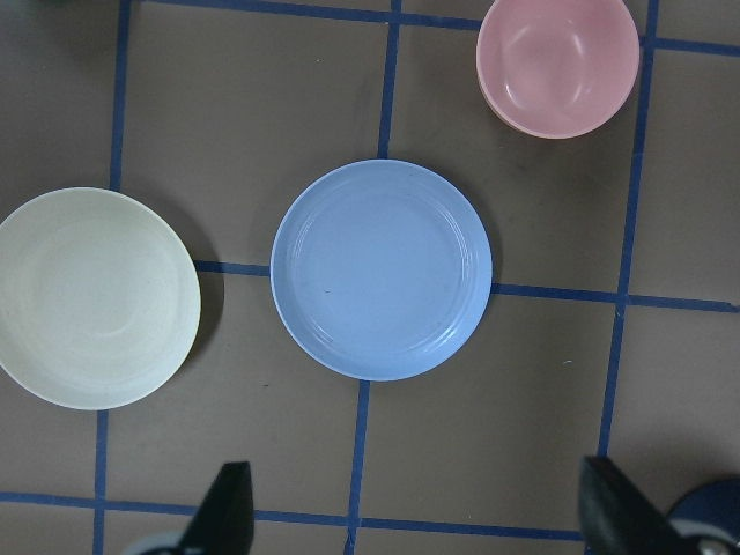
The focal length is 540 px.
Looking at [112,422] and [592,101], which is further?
[112,422]

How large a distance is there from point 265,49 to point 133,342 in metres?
0.299

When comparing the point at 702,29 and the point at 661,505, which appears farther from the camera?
the point at 661,505

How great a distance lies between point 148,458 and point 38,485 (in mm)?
112

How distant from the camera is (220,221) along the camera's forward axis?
0.505 m

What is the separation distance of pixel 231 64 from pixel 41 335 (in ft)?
1.011

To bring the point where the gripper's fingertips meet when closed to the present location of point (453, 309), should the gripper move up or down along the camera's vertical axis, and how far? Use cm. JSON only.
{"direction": "up", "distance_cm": 2.8}

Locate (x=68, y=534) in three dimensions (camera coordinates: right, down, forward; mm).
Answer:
(-299, 254, 526)

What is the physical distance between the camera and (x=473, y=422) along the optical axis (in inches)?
20.67

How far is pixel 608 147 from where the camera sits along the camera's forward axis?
0.506 m

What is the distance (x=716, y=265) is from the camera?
51.7 centimetres

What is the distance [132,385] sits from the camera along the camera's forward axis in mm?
499

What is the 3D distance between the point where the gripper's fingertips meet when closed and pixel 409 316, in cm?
35.2

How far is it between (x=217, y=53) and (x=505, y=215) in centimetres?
30.6

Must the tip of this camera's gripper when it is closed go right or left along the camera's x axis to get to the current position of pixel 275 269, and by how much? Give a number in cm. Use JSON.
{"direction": "left", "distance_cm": 9.9}

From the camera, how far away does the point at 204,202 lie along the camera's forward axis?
50.3 cm

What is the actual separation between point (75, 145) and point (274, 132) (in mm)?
184

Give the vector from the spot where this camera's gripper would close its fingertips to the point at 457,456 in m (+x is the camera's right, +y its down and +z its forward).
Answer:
(0.071, 0.117, 0.367)

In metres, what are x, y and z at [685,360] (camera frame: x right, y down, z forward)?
(0.306, 0.081, 0.524)

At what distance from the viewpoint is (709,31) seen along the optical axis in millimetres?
500

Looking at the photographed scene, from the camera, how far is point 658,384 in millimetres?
526

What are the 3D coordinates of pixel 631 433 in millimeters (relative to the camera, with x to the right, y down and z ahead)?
(256, 153, 529)

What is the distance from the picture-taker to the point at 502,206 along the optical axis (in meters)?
0.509

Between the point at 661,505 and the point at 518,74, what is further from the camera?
the point at 661,505

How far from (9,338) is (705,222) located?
662mm
